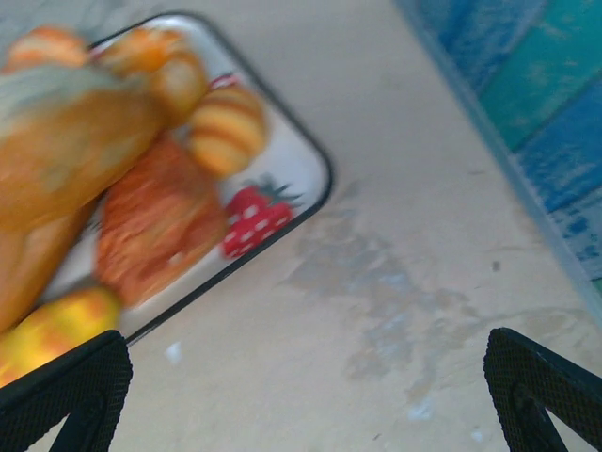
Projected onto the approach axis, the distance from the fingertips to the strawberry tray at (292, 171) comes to 25.3 cm.
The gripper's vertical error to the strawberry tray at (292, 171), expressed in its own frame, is 4.2 cm down.
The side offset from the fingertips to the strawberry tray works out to 1.3 cm left.
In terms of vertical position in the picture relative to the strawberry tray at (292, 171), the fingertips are further down.
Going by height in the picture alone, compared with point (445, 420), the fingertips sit higher.
